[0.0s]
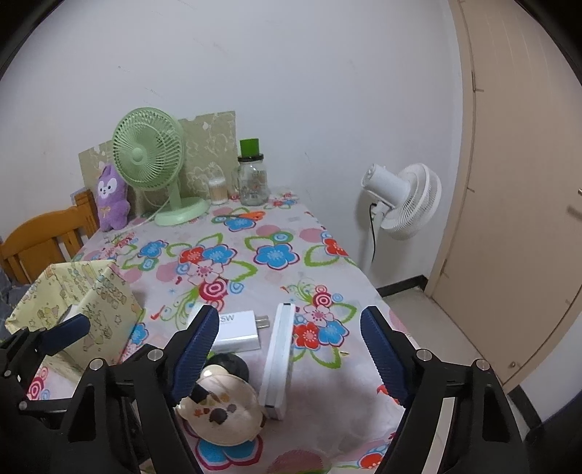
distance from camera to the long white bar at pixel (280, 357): 7in.
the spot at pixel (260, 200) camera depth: 24in.
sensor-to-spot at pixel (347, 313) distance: 11in.
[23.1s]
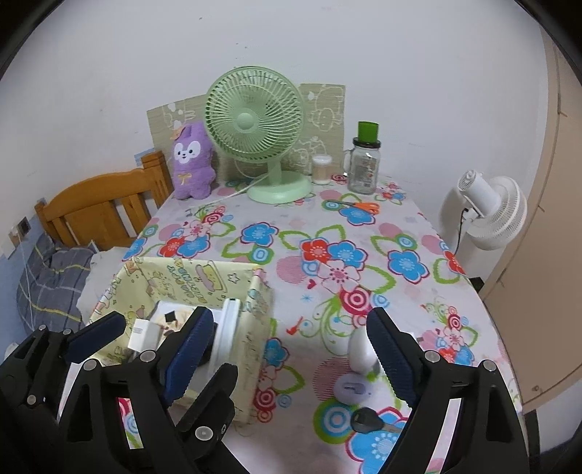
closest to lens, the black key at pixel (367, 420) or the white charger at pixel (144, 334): The black key.
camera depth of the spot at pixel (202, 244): 17in.
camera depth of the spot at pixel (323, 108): 21in.
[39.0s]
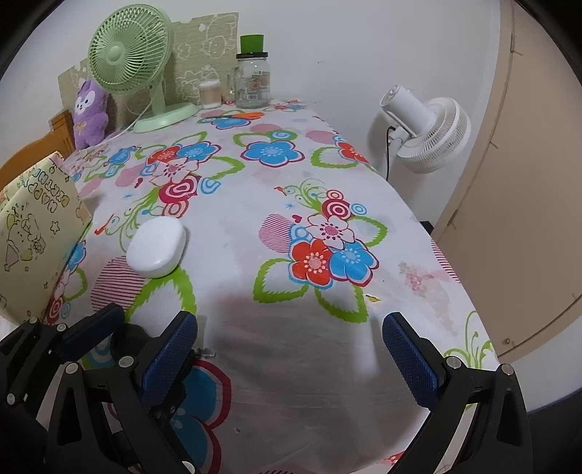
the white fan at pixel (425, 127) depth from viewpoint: 19in.
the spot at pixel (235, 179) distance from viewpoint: 9in.
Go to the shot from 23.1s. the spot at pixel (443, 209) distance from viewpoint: 29in.
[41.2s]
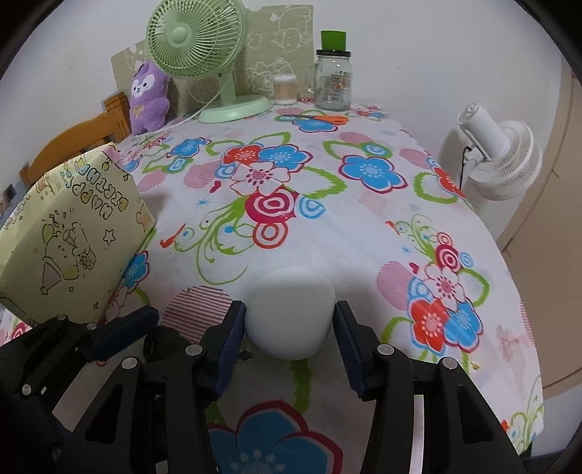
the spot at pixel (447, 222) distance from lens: 7in.
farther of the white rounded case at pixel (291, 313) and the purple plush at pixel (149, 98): The purple plush.
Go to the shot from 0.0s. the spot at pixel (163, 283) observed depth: 13in.
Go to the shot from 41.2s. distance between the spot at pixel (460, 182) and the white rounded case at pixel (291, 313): 26in.
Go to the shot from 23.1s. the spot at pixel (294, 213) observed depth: 20in.
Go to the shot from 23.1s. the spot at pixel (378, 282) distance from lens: 13in.
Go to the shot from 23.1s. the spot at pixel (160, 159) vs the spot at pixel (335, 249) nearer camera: The spot at pixel (335, 249).
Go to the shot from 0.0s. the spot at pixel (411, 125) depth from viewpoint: 29in.
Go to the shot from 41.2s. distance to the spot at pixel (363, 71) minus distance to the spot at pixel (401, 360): 14in.
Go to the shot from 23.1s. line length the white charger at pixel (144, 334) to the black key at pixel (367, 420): 11in.
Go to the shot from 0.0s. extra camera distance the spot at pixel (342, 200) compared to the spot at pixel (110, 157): 12in.
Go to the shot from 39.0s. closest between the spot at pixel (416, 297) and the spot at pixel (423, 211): The spot at pixel (416, 297).
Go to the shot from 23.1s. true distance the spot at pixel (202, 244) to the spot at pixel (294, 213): 8in.
